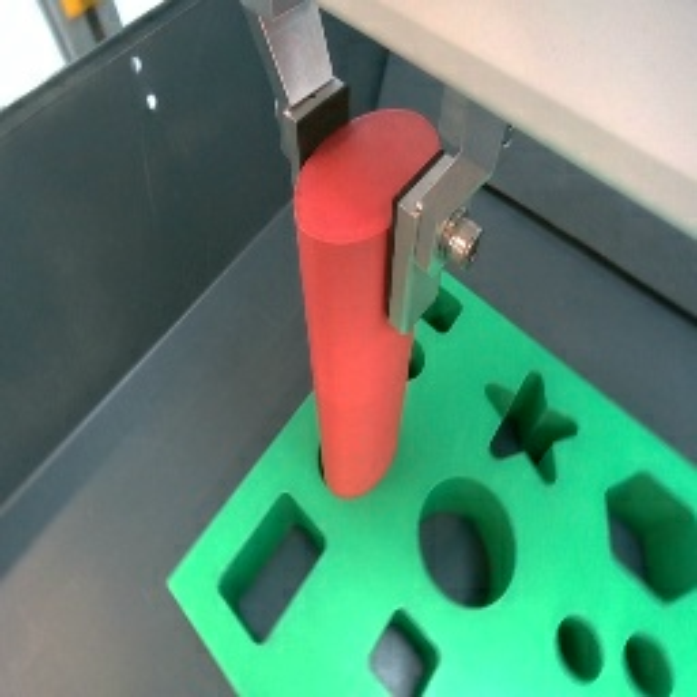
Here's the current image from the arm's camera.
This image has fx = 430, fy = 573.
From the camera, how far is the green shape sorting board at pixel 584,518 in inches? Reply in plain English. It's about 9.2 in away.
